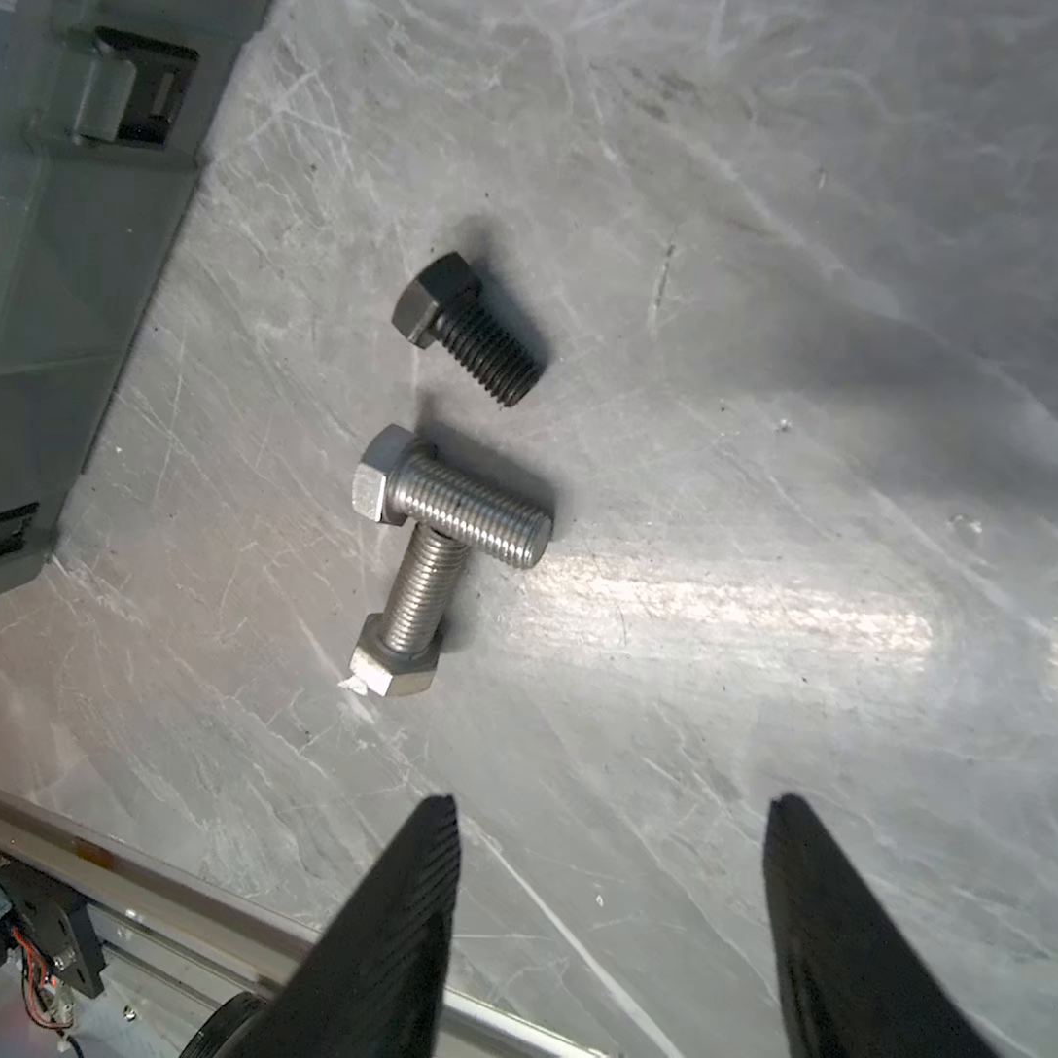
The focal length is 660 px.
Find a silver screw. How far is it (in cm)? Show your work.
Pixel: (402, 480)
Opposite edges: (361, 459), (538, 560)
Span in pixels = √((538 - 361)² + (560 - 459)²) = 204 px
Real span ≈ 5.1 cm
Depth = focal length · real span / span in pixels = 660 · 5.1 / 204 = 16.5 cm
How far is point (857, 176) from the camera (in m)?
0.125
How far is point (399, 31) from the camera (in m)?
0.157
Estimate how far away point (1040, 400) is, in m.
0.122
